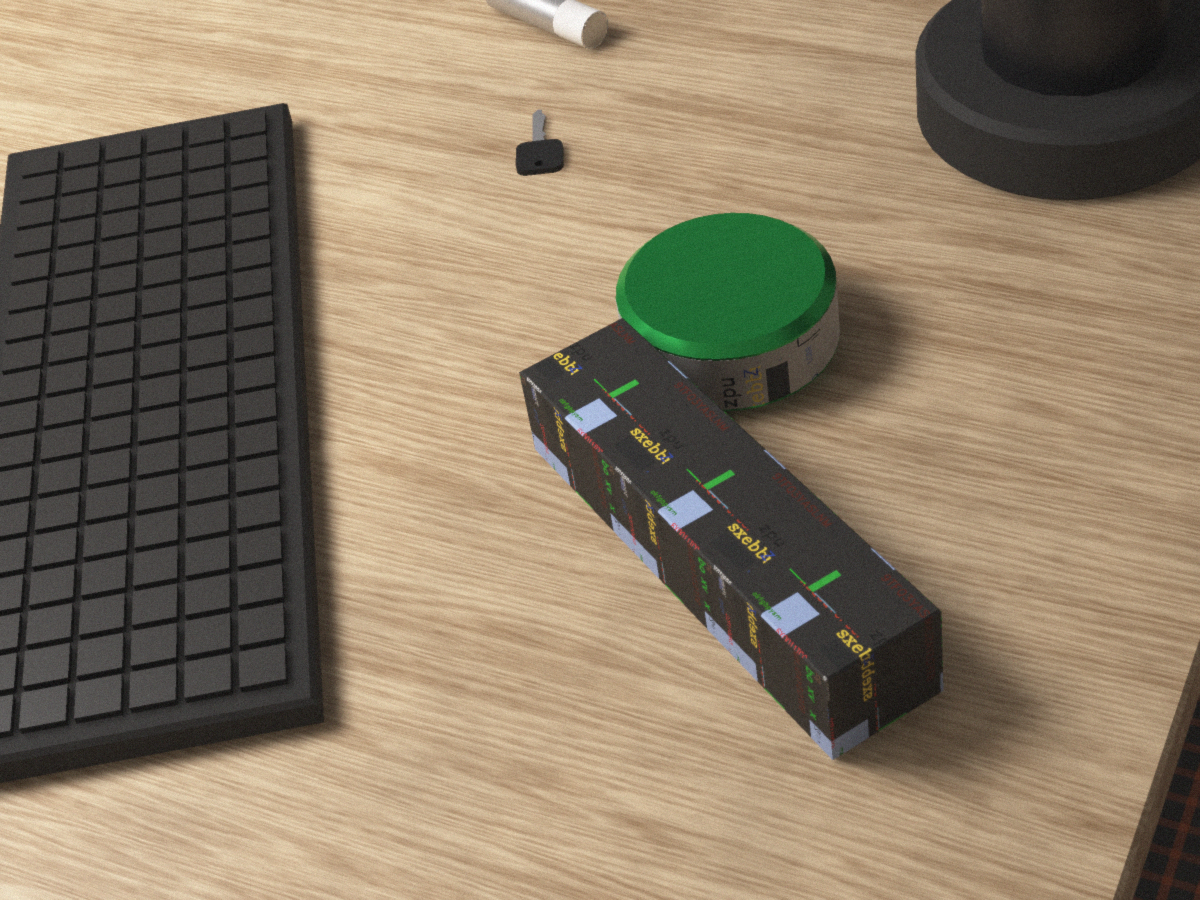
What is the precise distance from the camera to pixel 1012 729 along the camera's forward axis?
692mm

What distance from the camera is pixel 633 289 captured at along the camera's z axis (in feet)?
2.683

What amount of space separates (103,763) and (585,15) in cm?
43.5

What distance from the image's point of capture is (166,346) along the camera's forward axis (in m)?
0.857

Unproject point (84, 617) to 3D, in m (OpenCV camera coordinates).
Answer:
(-0.183, 0.059, 0.757)

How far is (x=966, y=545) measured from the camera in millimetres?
751

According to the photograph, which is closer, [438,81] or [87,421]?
[87,421]

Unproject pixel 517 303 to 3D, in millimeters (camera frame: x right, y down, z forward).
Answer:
(-34, -60, 875)

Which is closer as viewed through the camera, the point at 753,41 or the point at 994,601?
the point at 994,601

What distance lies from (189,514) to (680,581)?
187mm

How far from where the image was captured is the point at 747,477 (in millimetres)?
729

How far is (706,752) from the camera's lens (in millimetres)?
701

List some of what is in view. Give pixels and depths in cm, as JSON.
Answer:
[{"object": "can", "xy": [735, 305], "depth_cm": 80.4}, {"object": "box", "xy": [736, 538], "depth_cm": 71.0}]

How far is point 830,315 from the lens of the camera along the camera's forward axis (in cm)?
80.8

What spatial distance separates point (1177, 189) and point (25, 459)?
0.473m

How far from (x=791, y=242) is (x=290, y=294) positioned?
0.208m

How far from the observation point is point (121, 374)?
33.41 inches

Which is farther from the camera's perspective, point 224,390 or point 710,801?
point 224,390
